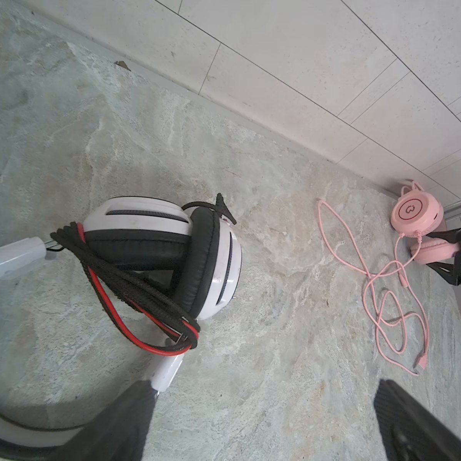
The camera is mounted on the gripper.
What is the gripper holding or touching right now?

Nothing, as far as can be seen

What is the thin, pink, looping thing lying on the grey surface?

A cable

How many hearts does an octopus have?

An octopus has three hearts.

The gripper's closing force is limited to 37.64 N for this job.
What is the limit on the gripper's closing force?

The closing force is limited to 37.64 N.

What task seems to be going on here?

A gripper seems to be getting ready to pick up or move one of the items lying on the surface.

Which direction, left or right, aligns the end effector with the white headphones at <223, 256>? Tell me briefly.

Relative to the end effector, the white headphones at <223, 256> falls on the left.

